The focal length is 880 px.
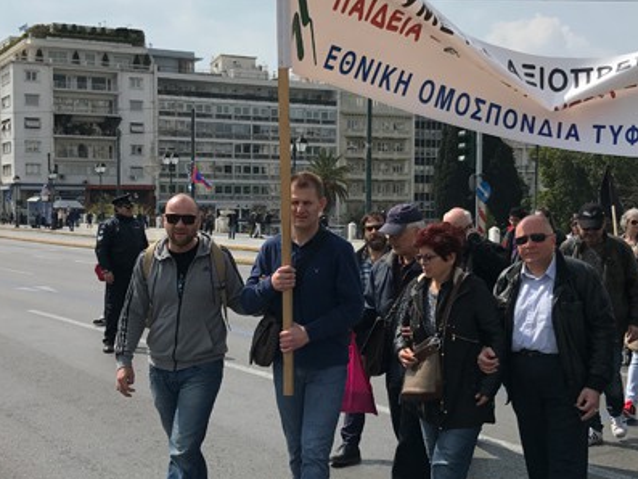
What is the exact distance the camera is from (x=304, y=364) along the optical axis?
4512mm

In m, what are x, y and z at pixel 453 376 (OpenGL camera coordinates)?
(0.69, -0.70, -4.48)

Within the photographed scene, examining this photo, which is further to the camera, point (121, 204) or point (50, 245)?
point (50, 245)

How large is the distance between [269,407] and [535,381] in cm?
383

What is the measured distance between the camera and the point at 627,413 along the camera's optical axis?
759 cm

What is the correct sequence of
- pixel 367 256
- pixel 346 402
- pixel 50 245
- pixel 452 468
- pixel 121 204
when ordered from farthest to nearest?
pixel 50 245
pixel 121 204
pixel 367 256
pixel 346 402
pixel 452 468

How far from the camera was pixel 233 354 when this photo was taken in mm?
11028

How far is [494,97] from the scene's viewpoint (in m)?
5.24

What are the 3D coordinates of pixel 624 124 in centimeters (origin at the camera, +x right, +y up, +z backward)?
(176, 66, -507)

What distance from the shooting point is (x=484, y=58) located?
5143mm

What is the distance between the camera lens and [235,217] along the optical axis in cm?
5055

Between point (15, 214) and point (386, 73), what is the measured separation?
262ft

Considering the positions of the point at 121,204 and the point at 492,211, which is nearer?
the point at 121,204

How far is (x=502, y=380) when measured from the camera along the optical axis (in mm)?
4626

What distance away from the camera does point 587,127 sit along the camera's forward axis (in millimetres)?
5144

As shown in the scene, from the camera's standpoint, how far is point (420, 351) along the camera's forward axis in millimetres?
4545

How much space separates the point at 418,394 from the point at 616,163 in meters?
75.0

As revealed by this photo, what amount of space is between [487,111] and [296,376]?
1.97 meters

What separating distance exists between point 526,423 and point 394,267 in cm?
156

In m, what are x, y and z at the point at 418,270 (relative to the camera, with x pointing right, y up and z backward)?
(0.66, -0.21, -5.77)

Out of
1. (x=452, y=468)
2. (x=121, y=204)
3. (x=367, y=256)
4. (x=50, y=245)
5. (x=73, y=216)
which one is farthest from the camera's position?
(x=73, y=216)

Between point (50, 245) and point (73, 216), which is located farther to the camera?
point (73, 216)

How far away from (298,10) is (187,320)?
1799mm
